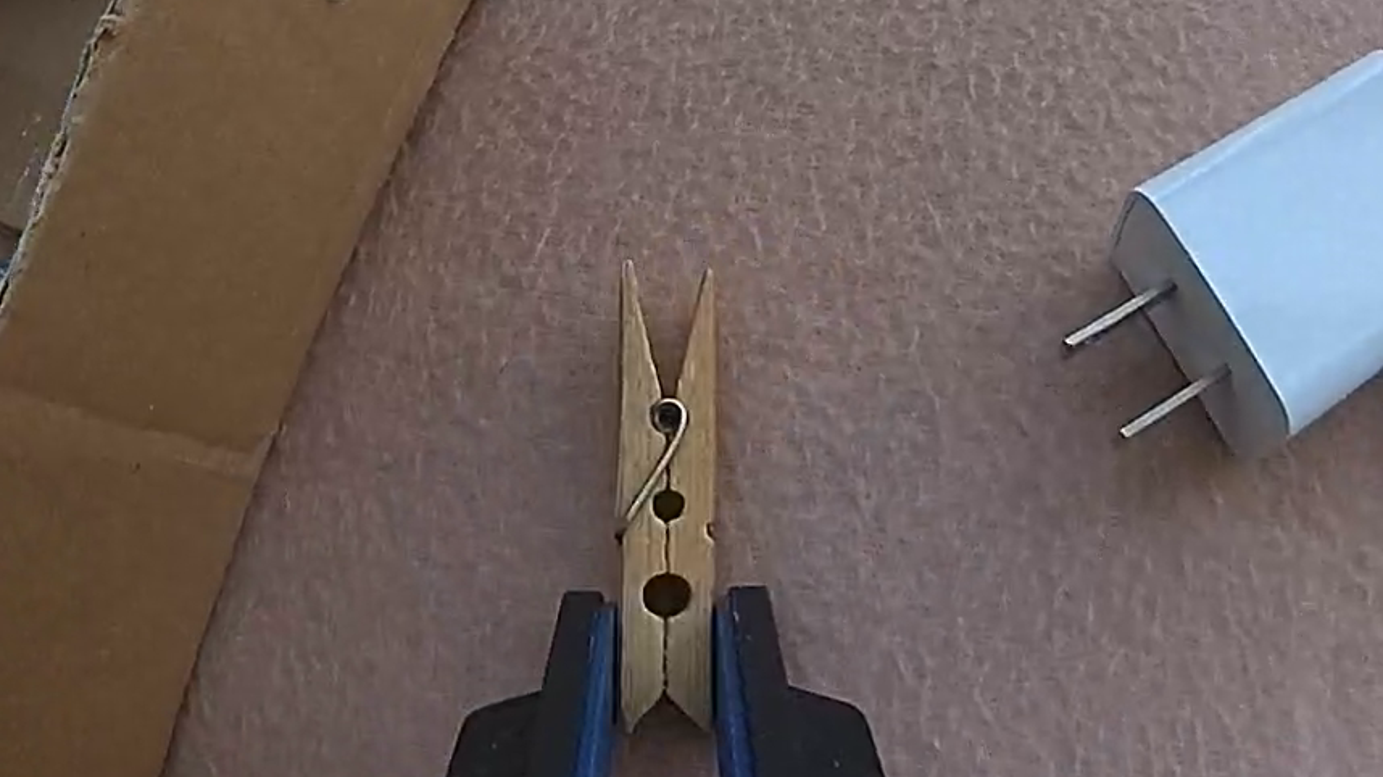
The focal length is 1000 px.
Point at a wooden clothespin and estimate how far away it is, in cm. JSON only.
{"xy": [671, 440], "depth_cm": 12.7}
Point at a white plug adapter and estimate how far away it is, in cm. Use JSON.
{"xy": [1298, 252], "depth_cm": 9.8}
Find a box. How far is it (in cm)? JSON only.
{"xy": [124, 18], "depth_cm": 9.4}
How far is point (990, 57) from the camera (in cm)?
13.8
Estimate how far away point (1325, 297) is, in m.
0.096
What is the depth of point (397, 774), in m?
0.132
